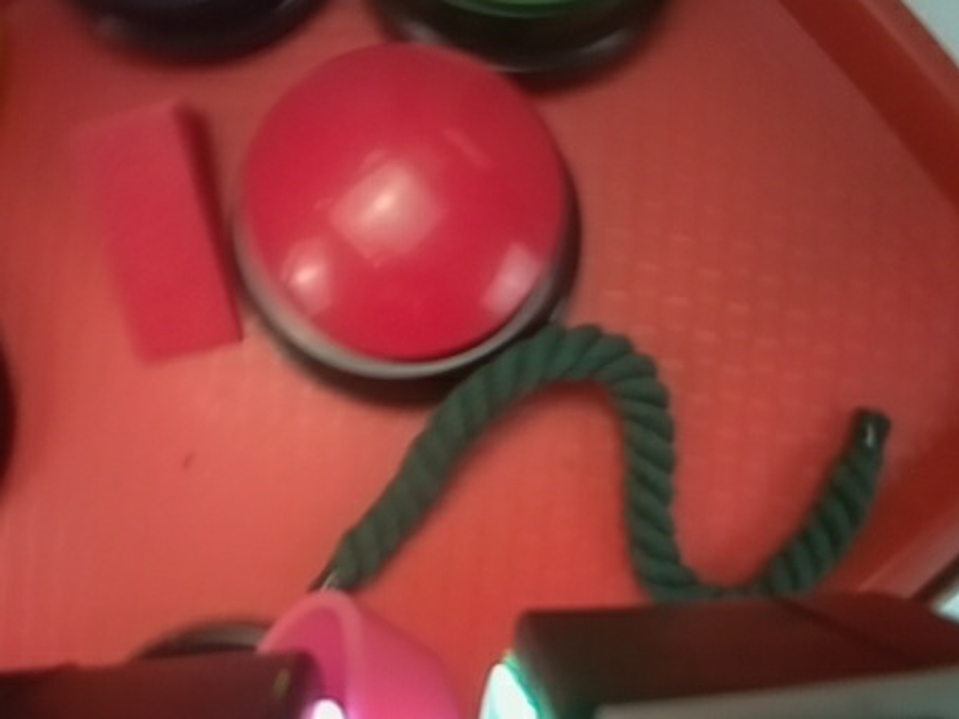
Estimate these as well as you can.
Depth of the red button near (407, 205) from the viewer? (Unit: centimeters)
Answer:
About 15.1 centimeters.
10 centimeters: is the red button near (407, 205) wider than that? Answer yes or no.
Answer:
No.
